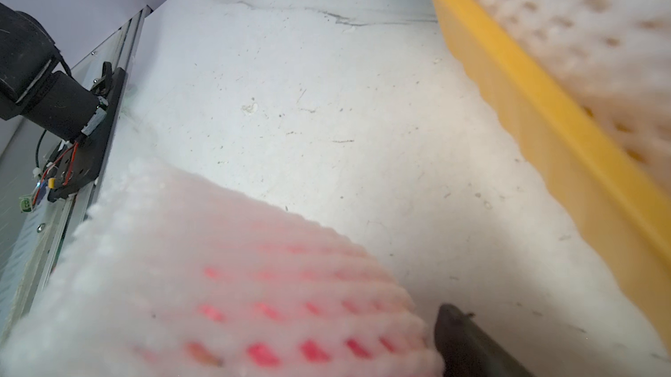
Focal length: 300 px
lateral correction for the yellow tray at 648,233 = Right.
